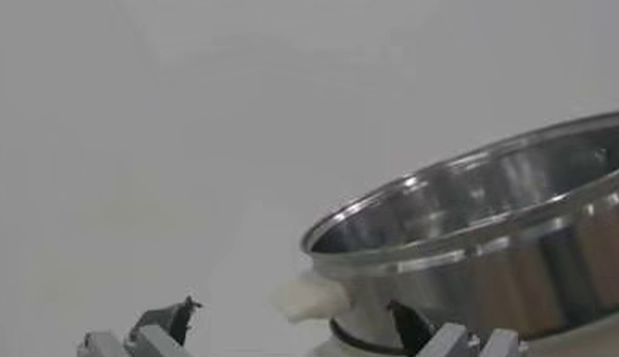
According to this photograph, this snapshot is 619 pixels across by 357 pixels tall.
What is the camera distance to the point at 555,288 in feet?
1.007

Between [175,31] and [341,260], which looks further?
[175,31]

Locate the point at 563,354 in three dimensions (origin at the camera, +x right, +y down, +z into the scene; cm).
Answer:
(14.5, 10.1, 31.1)

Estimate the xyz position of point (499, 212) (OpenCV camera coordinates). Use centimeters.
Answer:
(18.8, 3.4, 54.4)

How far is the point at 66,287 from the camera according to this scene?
0.656 meters

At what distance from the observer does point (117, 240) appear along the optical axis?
672 mm

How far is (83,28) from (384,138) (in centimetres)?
43.1

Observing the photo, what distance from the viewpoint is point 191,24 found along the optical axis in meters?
0.695

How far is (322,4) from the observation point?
29.25 inches

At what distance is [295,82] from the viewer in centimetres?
73.3

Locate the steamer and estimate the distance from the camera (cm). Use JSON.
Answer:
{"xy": [519, 239], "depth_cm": 30.7}

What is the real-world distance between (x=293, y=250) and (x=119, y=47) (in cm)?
35.7

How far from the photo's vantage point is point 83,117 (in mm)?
659

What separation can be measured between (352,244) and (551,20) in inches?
21.73

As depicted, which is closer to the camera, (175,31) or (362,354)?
(362,354)

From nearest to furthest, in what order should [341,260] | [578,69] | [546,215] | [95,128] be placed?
[546,215], [341,260], [95,128], [578,69]

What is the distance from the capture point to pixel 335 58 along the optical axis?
748mm

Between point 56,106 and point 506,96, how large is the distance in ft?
2.084
